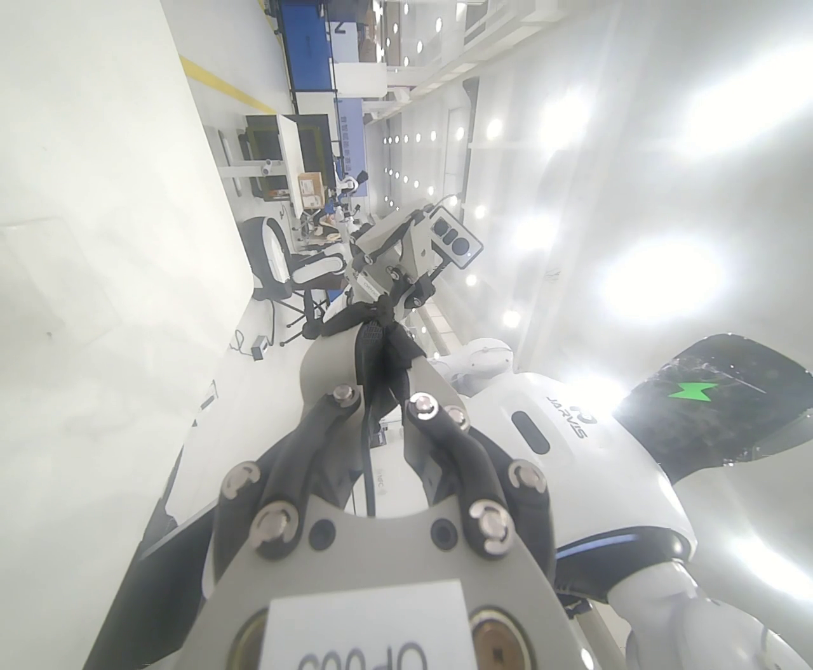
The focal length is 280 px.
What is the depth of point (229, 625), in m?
0.049
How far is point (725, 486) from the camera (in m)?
2.237
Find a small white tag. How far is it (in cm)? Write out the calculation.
Position in the image: (416, 627)
Edge pixels: (267, 624), (468, 624)
Size in the image = 468 - 267 = 201 px
True size ≈ 3.4 cm
Depth = focal length · true size / size in the image = 280 · 3.4 / 201 = 4.7 cm
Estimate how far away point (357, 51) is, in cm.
529.9
